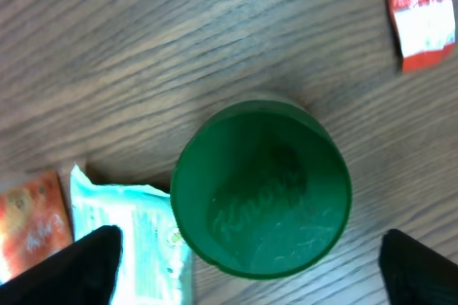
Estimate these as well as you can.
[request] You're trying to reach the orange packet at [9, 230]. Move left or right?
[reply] Left.
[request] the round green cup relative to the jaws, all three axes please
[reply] 0.3 cm right, 1.0 cm up and 1.8 cm forward.
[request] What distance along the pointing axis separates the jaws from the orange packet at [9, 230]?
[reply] 5.2 cm.
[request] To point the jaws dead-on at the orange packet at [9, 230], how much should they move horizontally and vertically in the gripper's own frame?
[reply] 12.6 cm left and 4.4 cm down.
